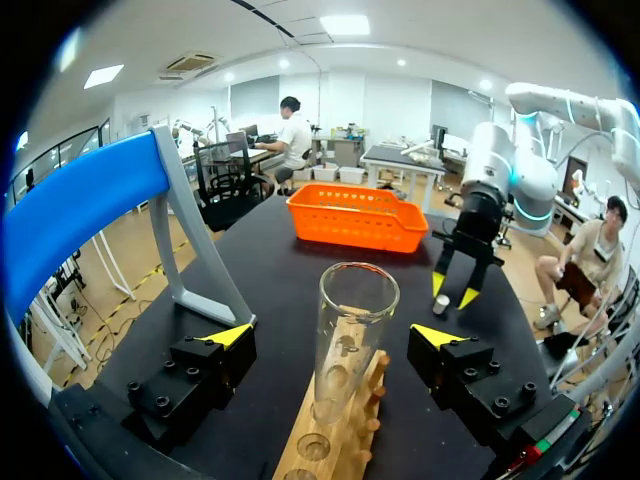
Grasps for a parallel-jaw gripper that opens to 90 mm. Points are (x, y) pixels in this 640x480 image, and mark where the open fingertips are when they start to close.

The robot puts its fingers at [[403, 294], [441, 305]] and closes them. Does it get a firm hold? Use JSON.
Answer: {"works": false, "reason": "finger_hits_object"}

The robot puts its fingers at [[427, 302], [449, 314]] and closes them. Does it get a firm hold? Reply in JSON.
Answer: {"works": true}

